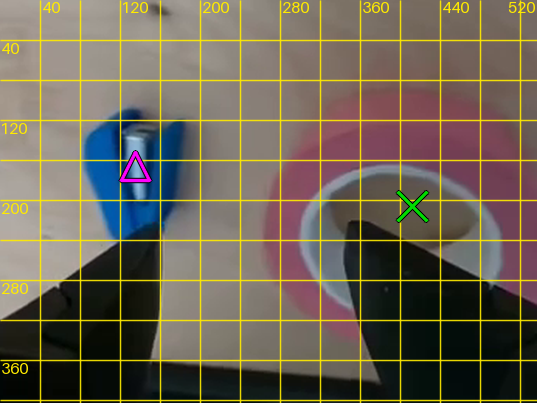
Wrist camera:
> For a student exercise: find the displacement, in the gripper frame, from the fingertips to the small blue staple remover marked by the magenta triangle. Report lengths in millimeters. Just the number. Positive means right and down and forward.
(-30, -3, 37)
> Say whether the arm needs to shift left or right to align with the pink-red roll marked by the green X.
right
